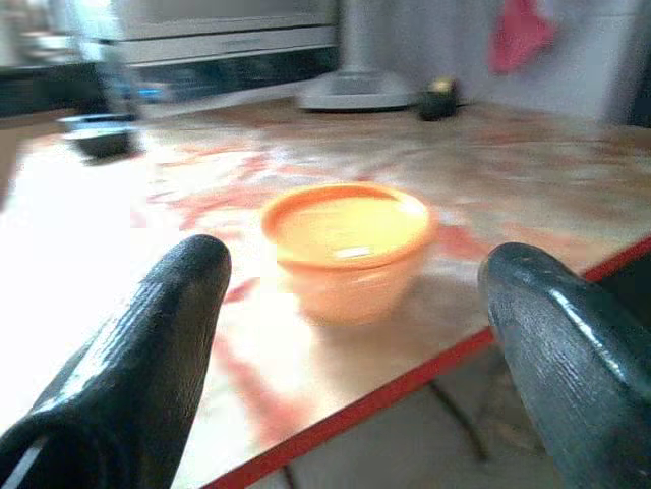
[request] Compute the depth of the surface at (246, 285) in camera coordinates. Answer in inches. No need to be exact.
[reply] Roughly 13 inches.
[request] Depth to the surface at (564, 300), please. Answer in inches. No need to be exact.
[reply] It's roughly 3 inches from the lens.
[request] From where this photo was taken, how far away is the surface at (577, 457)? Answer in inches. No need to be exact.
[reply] Roughly 3 inches.
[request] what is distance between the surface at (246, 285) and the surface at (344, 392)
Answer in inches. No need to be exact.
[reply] About 5 inches.
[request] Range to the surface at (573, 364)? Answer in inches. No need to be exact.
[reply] 3 inches.
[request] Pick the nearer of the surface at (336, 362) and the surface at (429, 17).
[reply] The nearer one is the surface at (336, 362).
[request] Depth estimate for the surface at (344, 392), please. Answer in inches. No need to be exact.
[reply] Its depth is about 9 inches.
